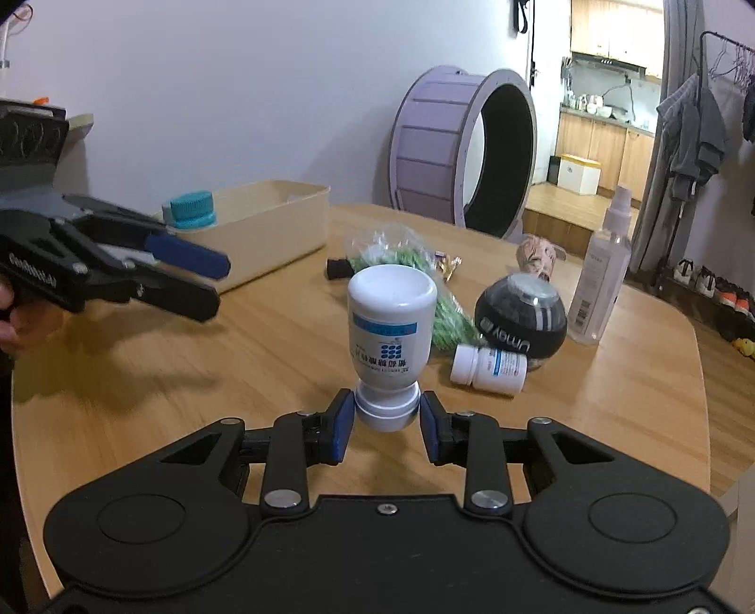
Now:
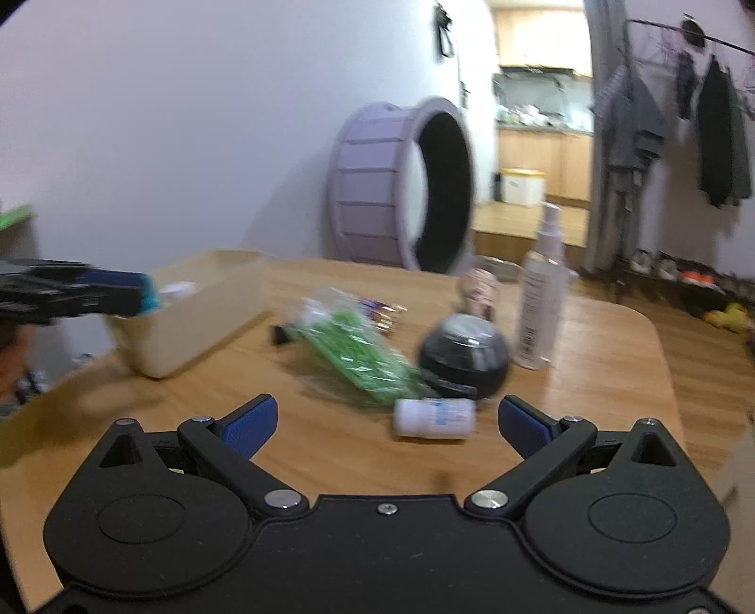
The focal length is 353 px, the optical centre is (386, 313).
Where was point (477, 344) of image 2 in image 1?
[538, 303]
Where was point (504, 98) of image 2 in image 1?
[571, 84]
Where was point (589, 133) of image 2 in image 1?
[650, 134]
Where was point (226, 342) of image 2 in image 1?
[277, 269]
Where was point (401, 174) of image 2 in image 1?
[463, 138]
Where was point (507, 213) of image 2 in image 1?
[558, 197]
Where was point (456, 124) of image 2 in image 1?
[524, 99]
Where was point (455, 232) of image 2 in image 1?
[509, 205]
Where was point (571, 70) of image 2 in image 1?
[643, 68]
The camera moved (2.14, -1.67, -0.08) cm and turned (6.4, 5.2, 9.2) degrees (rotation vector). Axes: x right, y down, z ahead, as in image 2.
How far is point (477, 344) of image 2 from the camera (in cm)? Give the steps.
Same point in image 1: (538, 303)
Lens distortion: too large to triangulate
Estimated depth ≈ 23.3 cm
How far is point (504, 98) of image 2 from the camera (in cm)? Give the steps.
Same point in image 1: (571, 84)
Lens distortion: too large to triangulate
Estimated depth ≈ 309.7 cm
